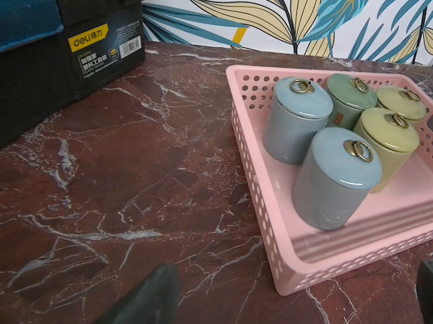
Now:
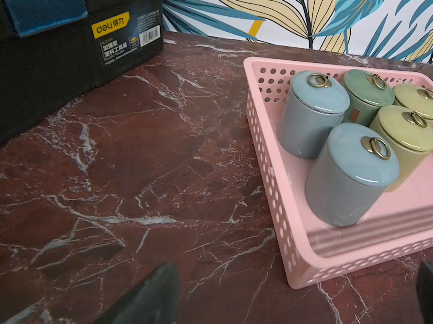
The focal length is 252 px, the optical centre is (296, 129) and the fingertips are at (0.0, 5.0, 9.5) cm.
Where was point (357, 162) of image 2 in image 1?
[341, 166]
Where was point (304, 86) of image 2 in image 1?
[287, 92]
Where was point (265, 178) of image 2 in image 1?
[251, 185]
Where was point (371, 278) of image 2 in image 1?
[359, 279]
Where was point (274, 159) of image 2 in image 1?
[257, 166]
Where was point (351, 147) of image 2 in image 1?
[334, 151]
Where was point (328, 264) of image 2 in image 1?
[313, 269]
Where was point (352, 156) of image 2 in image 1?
[336, 160]
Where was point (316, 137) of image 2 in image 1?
[301, 142]
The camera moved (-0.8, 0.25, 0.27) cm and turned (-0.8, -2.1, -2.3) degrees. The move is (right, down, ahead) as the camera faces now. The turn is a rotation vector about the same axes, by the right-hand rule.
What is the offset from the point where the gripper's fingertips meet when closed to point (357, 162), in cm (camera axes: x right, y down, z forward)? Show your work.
Same point in image 1: (341, 166)
Lens distortion: small
Without the rotation = (341, 166) rotated by (0.8, 2.1, 2.3) degrees = (349, 165)
Shift in x = 349 - 357 = -8 px, too small to triangulate
Depth by eye ≈ 24.5 cm
Right of the camera ≈ 5.9 cm
Down from the camera ≈ 3.0 cm
Offset = (right, down, depth) - fingertips = (5.9, 3.0, 24.5) - (0.0, 5.0, 9.5) = (5.9, -2.0, 15.0) cm
Is that point where the fingertips would close? no
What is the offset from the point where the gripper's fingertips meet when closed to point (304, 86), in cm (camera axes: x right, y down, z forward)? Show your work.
Same point in image 1: (287, 92)
Lens distortion: small
Without the rotation = (287, 92) rotated by (0.8, 2.1, 2.3) degrees = (298, 88)
Shift in x = 298 - 304 = -6 px, too small to triangulate
Depth by eye ≈ 30.6 cm
Right of the camera ≈ 0.9 cm
Down from the camera ≈ -5.0 cm
Offset = (right, down, depth) - fingertips = (0.9, -5.0, 30.6) - (0.0, 5.0, 9.5) = (0.9, -10.0, 21.1) cm
Is that point where the fingertips would close? no
